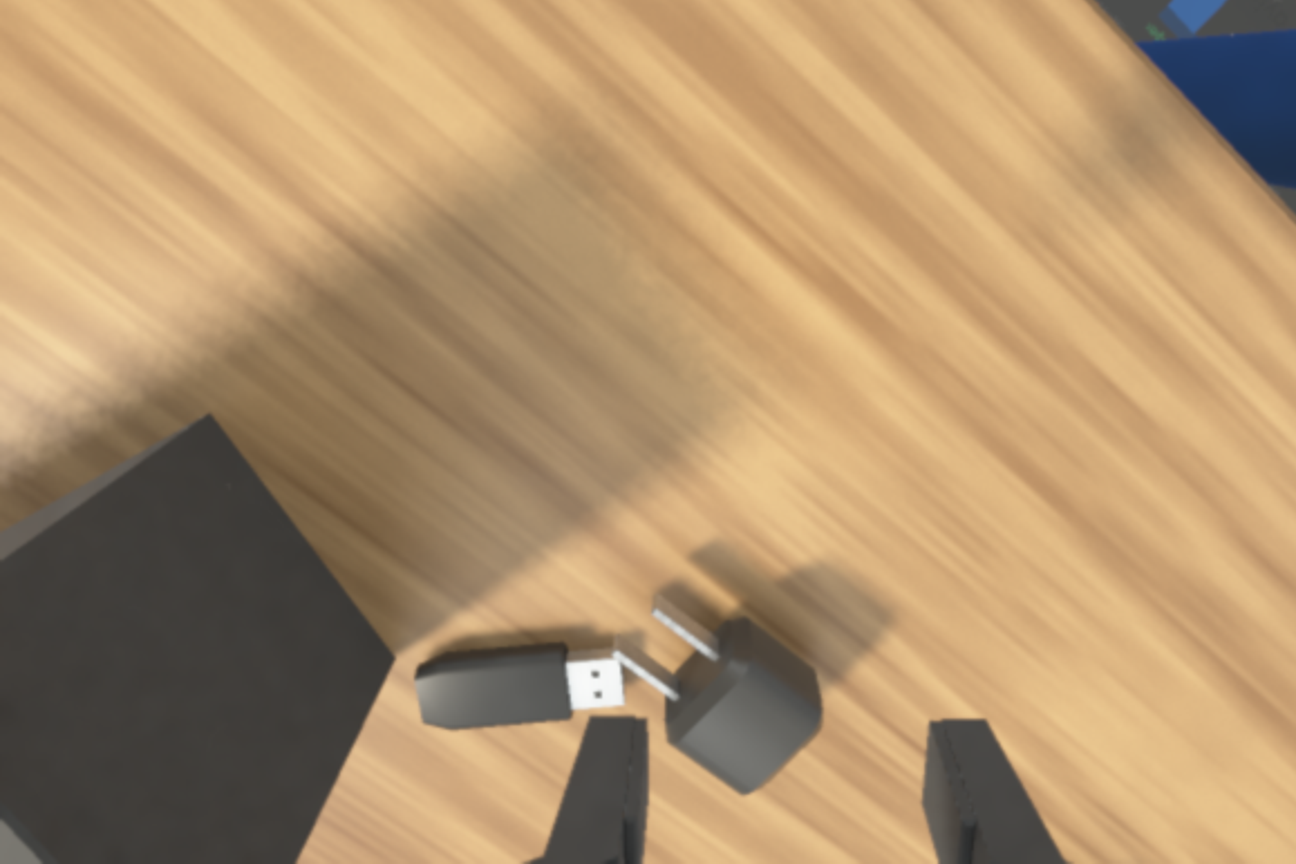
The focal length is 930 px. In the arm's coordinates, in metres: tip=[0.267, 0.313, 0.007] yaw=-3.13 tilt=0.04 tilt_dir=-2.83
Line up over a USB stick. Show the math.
USB stick: pixel (515, 686)
Spot straight below the gripper: (740, 470)
Gap right in the picture ≈ -0.049 m
Gap up in the picture ≈ -0.047 m
Picture right, in the arm's axes = (cos(yaw), sin(yaw)) = (cos(-3.13), sin(-3.13)) = (-1.000, -0.012)
Picture up, in the arm's axes = (-sin(yaw), cos(yaw)) = (0.012, -1.000)
Move = gap right × picture right + gap up × picture up = -0.049 × (-1.000, -0.012) + (-0.047) × (0.012, -1.000) = (0.048, 0.048) m
Goal = tip + move = (0.267, 0.313) + (0.048, 0.048) = (0.315, 0.361) m
Distance to move = √(0.048² + 0.048²) = 0.068 m
Lined up already (within 0.02 m)? 0.068 ≥ 0.02, so no
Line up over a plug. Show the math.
Plug: pixel (733, 697)
Spot straight below the gripper: (740, 470)
Gap right in the picture ≈ -0.001 m
Gap up in the picture ≈ -0.040 m
Picture right, in the arm's axes = (cos(yaw), sin(yaw)) = (cos(-3.13), sin(-3.13)) = (-1.000, -0.012)
Picture up, in the arm's axes = (-sin(yaw), cos(yaw)) = (0.012, -1.000)
Move = gap right × picture right + gap up × picture up = -0.001 × (-1.000, -0.012) + (-0.040) × (0.012, -1.000) = (0.001, 0.040) m
Goal = tip + move = (0.267, 0.313) + (0.001, 0.040) = (0.268, 0.353) m
Distance to move = √(0.001² + 0.040²) = 0.040 m
Lined up already (within 0.02 m)? 0.040 ≥ 0.02, so no
